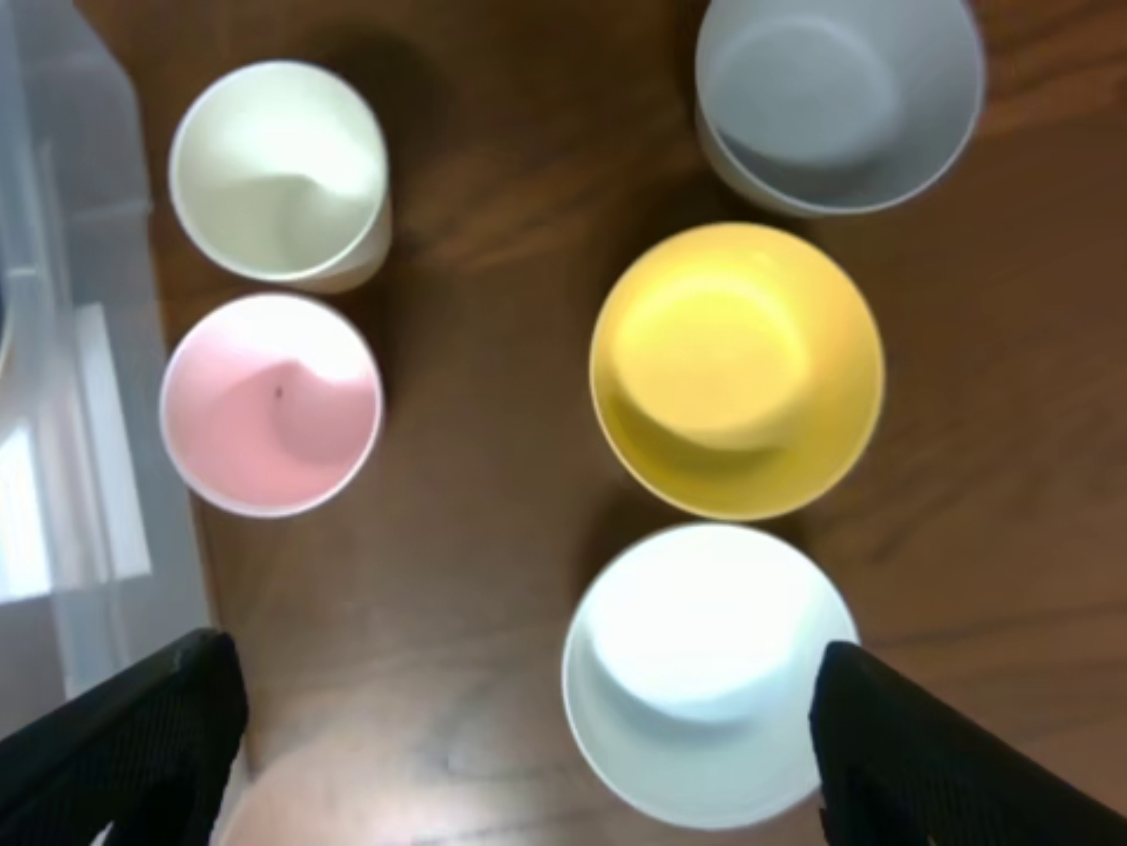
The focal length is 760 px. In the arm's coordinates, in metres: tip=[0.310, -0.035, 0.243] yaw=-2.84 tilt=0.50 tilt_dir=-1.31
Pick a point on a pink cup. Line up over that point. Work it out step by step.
Pink cup: pixel (271, 403)
Where the gripper would land: (504, 538)
Error right in the picture ≈ -0.106 m
Error up in the picture ≈ 0.060 m
Picture right, in the arm's axes = (cos(yaw), sin(yaw)) = (cos(-2.84), sin(-2.84)) = (-0.955, -0.297)
Picture up, in the arm's axes = (-sin(yaw), cos(yaw)) = (0.297, -0.955)
Move = error right · picture right + error up · picture up = -0.106 · (-0.955, -0.297) + 0.060 · (0.297, -0.955) = (0.119, -0.026) m
Target = tip + move = (0.310, -0.035) + (0.119, -0.026) = (0.429, -0.061) m
Distance to move = √(0.119² + (-0.026)²) = 0.122 m
Already lined up (within 0.02 m)? 0.122 ≥ 0.02, so no
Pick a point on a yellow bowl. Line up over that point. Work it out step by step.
Yellow bowl: pixel (736, 341)
Where the gripper would land: (504, 538)
Error right in the picture ≈ 0.107 m
Error up in the picture ≈ 0.091 m
Picture right, in the arm's axes = (cos(yaw), sin(yaw)) = (cos(-2.84), sin(-2.84)) = (-0.955, -0.297)
Picture up, in the arm's axes = (-sin(yaw), cos(yaw)) = (0.297, -0.955)
Move = error right · picture right + error up · picture up = 0.107 · (-0.955, -0.297) + 0.091 · (0.297, -0.955) = (-0.075, -0.119) m
Target = tip + move = (0.310, -0.035) + (-0.075, -0.119) = (0.235, -0.154) m
Distance to move = √((-0.075)² + (-0.119)²) = 0.141 m
Already lined up (within 0.02 m)? 0.141 ≥ 0.02, so no
